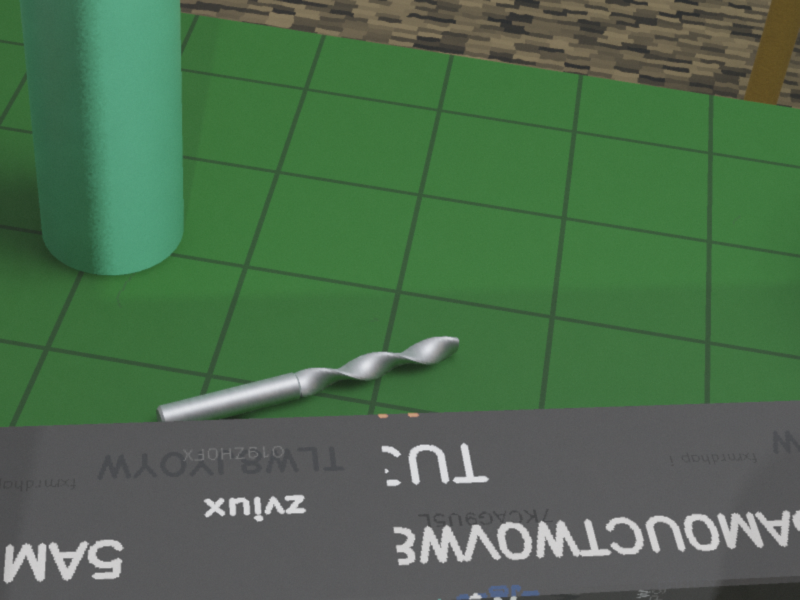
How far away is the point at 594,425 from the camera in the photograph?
0.302 metres

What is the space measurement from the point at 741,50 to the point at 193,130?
5.224ft

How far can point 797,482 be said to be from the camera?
29.6 cm

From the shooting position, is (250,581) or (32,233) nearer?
(250,581)

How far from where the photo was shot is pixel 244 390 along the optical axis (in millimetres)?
344

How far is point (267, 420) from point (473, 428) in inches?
1.53

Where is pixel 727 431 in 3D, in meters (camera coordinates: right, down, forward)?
(0.063, 0.025, 0.304)

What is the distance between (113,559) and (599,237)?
0.174 meters

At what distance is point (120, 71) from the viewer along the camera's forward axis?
33.5 cm

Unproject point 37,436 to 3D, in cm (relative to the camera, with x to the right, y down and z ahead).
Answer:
(-6.6, 2.5, 28.9)

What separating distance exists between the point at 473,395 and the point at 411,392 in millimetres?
14

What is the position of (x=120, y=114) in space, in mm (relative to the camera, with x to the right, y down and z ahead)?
(-60, -40, 343)

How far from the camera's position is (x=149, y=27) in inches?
13.08

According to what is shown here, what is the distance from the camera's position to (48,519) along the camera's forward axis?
10.85 inches

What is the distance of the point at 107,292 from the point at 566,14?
5.363ft

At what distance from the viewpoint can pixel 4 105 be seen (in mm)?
419

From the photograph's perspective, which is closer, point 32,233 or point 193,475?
point 193,475

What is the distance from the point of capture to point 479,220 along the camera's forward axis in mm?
401

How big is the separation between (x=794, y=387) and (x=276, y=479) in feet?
0.459

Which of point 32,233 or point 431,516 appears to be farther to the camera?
point 32,233

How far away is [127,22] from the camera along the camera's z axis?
0.328m
